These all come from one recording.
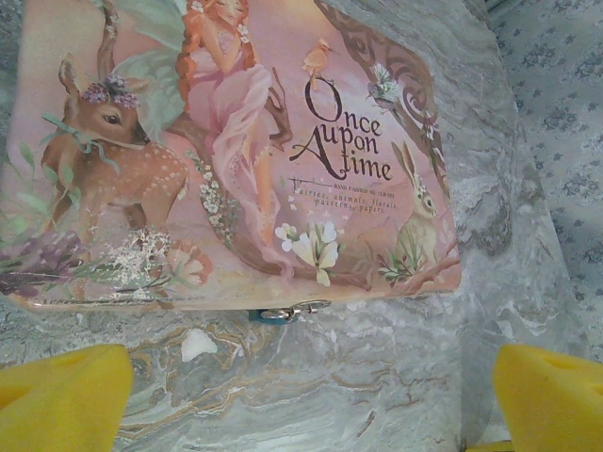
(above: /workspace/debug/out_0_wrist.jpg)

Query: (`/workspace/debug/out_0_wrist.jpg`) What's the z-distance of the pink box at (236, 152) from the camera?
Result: 16.5 centimeters.
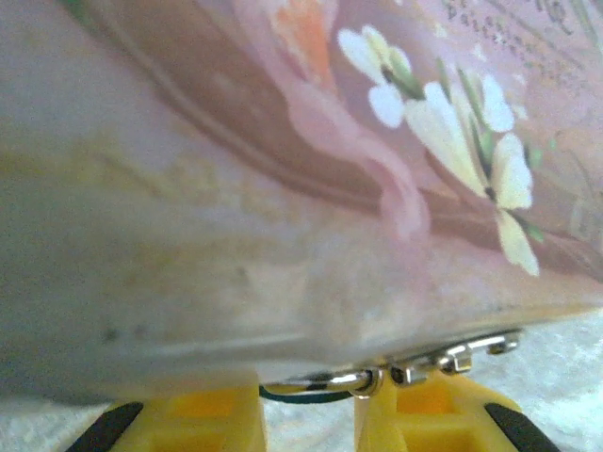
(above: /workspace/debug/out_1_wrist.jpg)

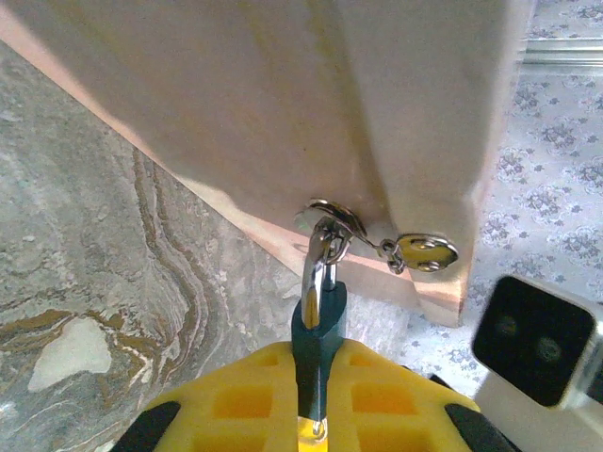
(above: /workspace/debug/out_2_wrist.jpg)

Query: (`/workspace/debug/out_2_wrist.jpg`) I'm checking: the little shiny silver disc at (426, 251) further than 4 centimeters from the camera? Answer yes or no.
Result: Yes.
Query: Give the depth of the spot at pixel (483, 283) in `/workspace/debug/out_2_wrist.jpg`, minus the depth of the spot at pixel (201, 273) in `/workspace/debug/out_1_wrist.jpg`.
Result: 59.7 centimeters.
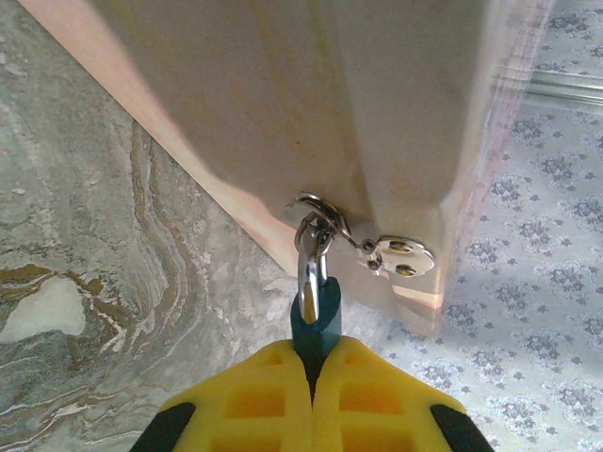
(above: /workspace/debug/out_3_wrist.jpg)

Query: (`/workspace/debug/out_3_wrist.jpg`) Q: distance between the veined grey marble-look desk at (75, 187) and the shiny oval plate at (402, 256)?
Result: 8.6 centimeters.
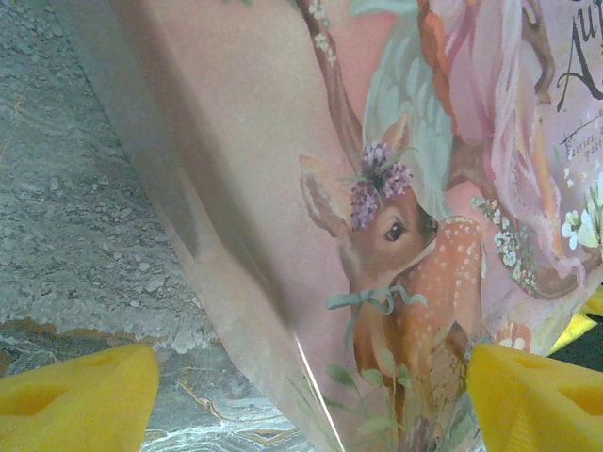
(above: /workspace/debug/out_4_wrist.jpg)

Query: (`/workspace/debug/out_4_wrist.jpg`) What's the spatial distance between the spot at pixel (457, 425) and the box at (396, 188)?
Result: 6.5 centimeters.
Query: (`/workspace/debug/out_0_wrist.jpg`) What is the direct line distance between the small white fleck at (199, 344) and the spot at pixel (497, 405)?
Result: 33.2 centimeters.
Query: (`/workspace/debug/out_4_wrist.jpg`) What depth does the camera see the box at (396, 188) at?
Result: 7.5 centimeters.
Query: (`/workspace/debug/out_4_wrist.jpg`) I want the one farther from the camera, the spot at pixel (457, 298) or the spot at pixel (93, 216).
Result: The spot at pixel (93, 216).
